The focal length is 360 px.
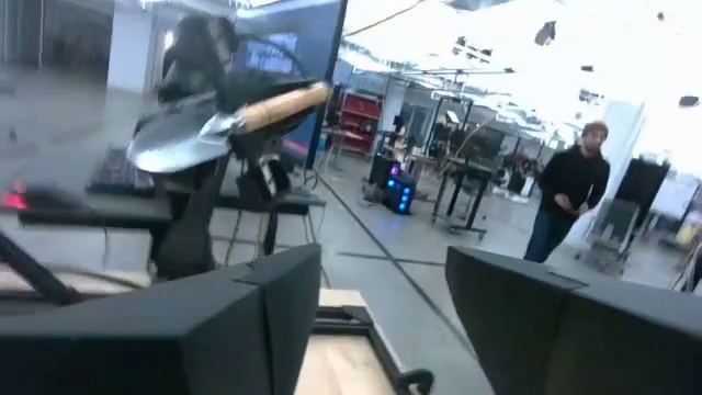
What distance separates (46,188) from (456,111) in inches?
182.75

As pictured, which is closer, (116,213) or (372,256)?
(116,213)

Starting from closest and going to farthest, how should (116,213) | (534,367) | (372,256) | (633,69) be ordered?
(534,367), (116,213), (372,256), (633,69)

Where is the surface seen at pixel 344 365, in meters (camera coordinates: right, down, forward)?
(-0.012, 0.297, 0.632)

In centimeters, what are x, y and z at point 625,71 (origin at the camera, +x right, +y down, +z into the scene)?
(334.2, -155.2, 429.6)

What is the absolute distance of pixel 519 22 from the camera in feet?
14.43

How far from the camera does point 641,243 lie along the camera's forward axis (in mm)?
4512

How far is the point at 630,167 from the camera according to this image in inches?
176.89

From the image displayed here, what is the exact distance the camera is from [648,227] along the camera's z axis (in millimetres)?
4472

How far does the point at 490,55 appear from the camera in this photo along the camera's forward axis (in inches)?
179.78

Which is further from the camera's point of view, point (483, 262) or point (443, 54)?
point (443, 54)

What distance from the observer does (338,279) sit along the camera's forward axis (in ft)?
9.34

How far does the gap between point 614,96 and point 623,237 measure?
69.85 inches

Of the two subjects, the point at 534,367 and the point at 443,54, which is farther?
the point at 443,54

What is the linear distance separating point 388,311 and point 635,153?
409.1 cm

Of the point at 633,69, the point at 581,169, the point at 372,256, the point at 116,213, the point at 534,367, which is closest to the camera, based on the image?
the point at 534,367

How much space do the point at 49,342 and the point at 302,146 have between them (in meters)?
0.89

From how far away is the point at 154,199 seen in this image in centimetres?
97.2

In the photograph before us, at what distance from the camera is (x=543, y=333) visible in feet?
0.23

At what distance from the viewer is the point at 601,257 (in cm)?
454.0

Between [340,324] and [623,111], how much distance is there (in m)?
5.25

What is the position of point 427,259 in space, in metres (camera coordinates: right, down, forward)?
(0.787, 0.627, 3.704)

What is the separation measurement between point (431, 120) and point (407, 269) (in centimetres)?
234.6
